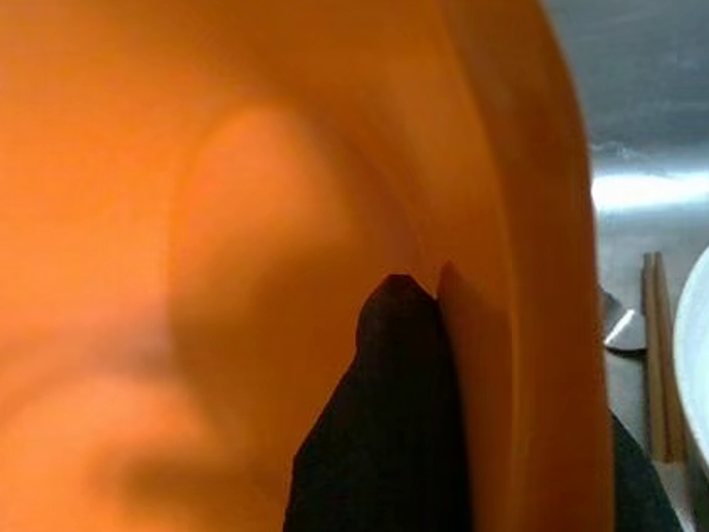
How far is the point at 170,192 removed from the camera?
0.518ft

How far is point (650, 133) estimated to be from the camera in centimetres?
32.1

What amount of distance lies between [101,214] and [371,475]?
128 millimetres

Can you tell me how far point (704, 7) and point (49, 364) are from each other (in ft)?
0.94

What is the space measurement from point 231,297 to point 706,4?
249mm

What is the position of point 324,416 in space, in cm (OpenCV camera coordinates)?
(-0.3, 1.5, 6.9)

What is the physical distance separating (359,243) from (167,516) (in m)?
0.09

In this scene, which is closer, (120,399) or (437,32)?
(437,32)

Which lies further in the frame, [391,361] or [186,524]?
[186,524]

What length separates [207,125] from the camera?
0.464 ft

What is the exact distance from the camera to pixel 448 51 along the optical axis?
0.196 feet

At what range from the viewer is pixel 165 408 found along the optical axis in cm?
16.8

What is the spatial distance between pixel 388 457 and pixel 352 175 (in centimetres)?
6.2

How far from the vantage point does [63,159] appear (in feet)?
0.54

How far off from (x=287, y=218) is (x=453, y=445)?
74mm

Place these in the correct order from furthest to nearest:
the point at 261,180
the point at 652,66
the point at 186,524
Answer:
1. the point at 652,66
2. the point at 186,524
3. the point at 261,180

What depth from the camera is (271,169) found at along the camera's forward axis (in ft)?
0.43

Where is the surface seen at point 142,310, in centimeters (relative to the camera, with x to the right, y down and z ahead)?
(-5.2, 1.1, 17.0)

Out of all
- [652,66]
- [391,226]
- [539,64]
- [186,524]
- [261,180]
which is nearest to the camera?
[539,64]

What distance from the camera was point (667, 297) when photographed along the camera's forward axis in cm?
29.7

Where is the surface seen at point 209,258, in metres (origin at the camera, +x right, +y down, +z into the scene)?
(-0.032, -0.002, 0.153)

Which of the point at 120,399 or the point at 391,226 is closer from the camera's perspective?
the point at 391,226

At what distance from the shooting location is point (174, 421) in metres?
0.17
